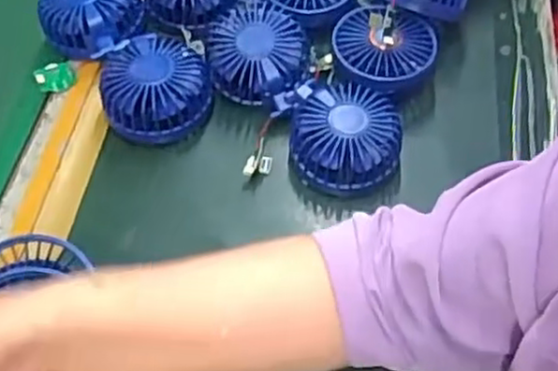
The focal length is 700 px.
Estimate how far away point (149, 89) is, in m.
0.56
